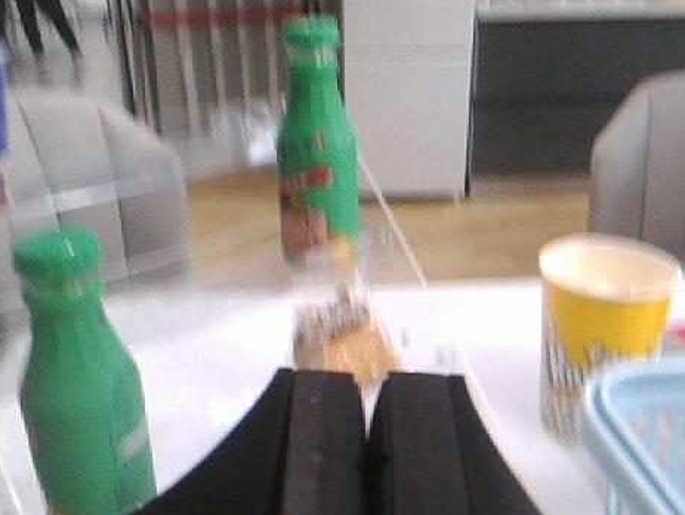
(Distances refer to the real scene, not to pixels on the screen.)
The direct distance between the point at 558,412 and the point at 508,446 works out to 2 inches.
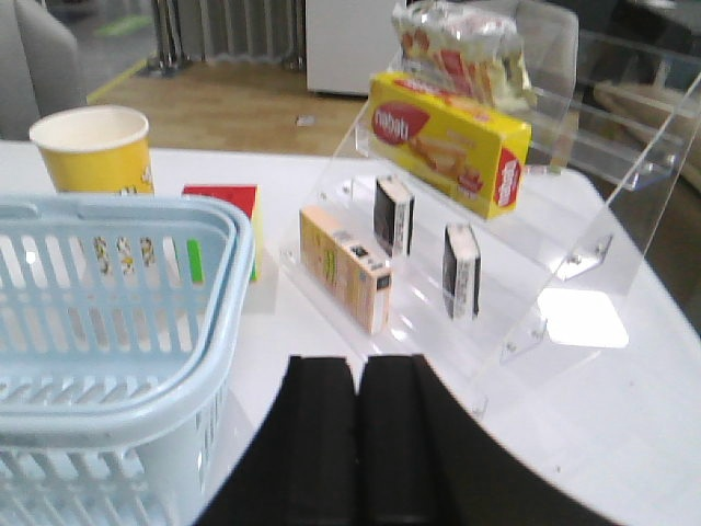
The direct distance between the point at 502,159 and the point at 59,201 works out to 14 inches.
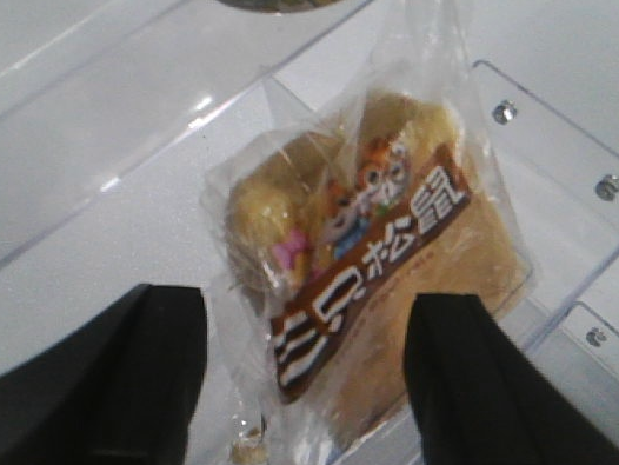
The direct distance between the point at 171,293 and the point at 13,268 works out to 10 inches.
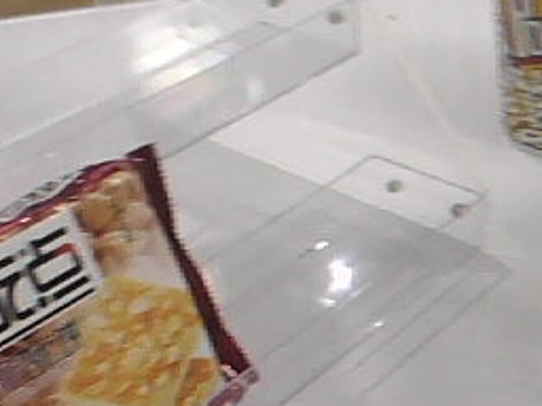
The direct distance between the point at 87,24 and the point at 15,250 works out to 21 inches.
